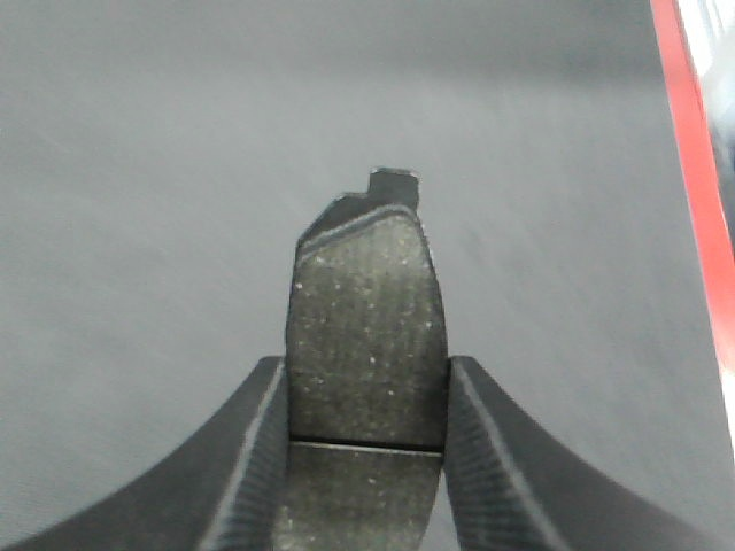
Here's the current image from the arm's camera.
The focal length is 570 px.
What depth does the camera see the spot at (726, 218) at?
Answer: 50.5 centimeters.
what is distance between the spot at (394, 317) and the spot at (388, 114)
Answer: 49.7 centimeters.
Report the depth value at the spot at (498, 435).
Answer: 8.5 centimeters.
